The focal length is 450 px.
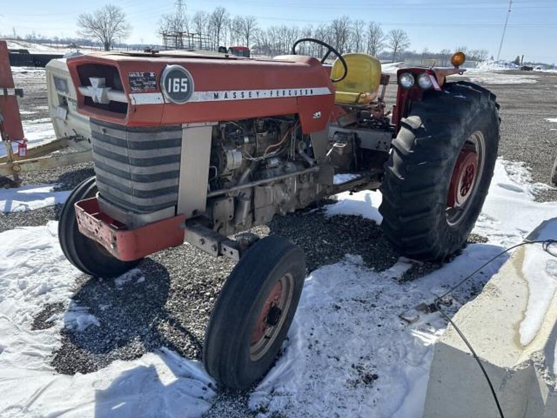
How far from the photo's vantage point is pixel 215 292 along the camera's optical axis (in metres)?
3.32

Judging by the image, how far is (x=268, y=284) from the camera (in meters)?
2.29

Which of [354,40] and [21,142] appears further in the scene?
[354,40]

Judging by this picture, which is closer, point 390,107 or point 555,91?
point 390,107

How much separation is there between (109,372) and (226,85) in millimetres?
1738

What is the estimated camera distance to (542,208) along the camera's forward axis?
500 cm

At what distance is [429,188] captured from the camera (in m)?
3.15

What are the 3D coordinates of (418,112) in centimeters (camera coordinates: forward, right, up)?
(338, 105, 72)

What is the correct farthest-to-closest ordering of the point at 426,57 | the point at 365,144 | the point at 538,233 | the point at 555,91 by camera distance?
the point at 426,57 > the point at 555,91 > the point at 365,144 > the point at 538,233

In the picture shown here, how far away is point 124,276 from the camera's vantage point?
3547mm

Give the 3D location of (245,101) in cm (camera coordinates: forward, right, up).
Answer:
(270, -20, 64)

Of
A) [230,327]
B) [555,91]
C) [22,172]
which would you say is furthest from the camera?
[555,91]

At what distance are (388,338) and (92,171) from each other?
5173 millimetres

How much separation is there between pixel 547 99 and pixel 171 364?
67.7ft

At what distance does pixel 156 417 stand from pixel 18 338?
116 centimetres

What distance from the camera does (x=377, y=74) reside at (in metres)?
4.94

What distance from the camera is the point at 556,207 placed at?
5043 mm

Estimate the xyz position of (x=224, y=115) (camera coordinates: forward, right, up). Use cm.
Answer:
(260, -31, 54)

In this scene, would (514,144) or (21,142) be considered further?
(514,144)

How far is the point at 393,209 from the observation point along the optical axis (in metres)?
3.28

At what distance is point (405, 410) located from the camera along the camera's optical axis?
2238 millimetres

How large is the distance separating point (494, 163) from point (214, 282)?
2.79 meters

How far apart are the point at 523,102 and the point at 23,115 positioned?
17.0 meters
